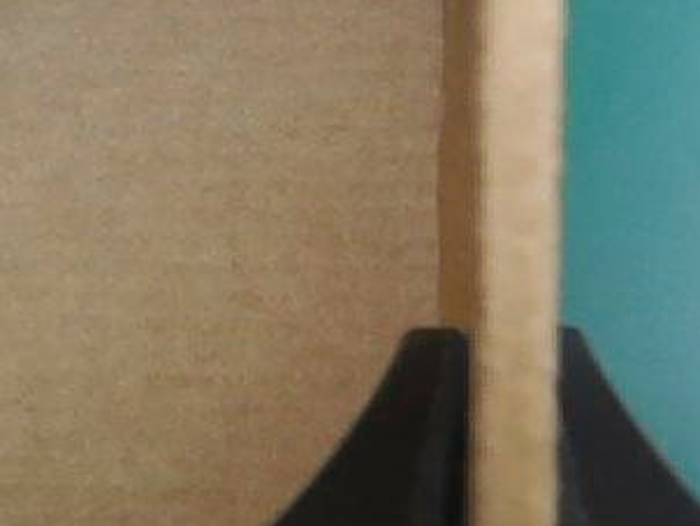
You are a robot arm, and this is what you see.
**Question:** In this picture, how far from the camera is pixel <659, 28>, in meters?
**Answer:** That's 0.466 m.

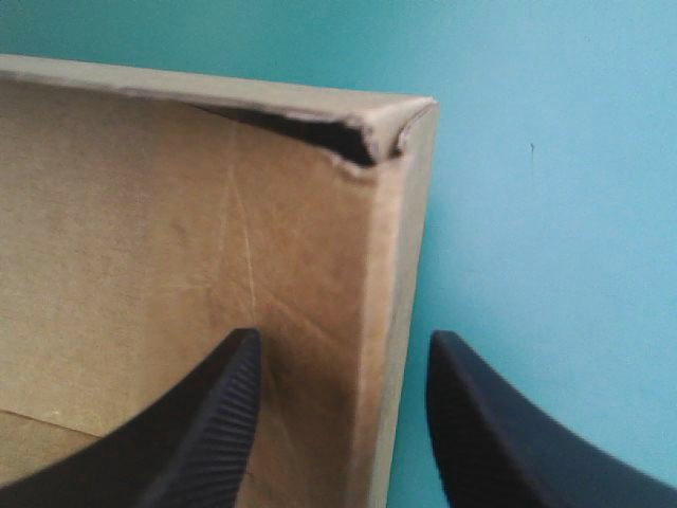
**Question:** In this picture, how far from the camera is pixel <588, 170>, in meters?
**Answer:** That's 0.244 m.

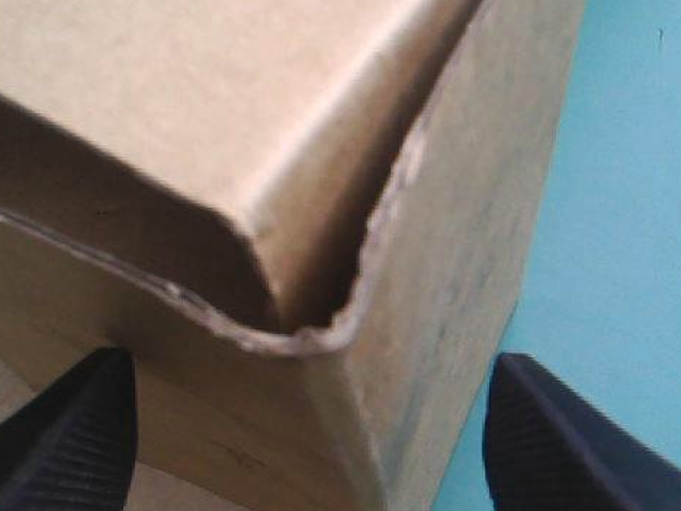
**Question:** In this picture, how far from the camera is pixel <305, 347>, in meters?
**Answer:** That's 0.081 m.

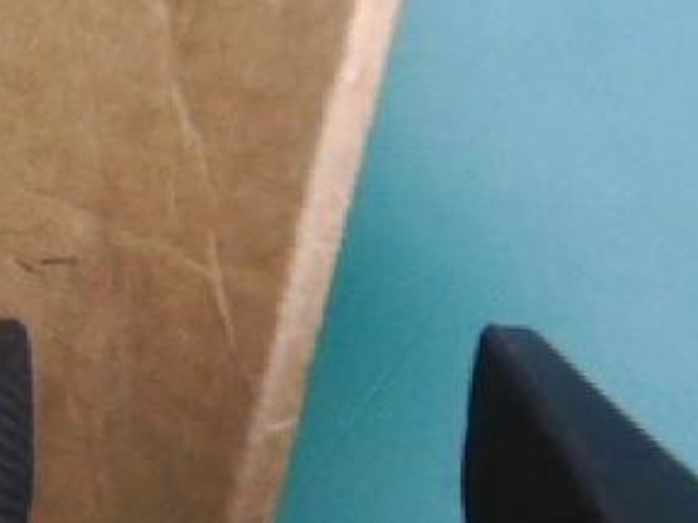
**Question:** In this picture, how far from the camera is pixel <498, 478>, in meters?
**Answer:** That's 0.114 m.

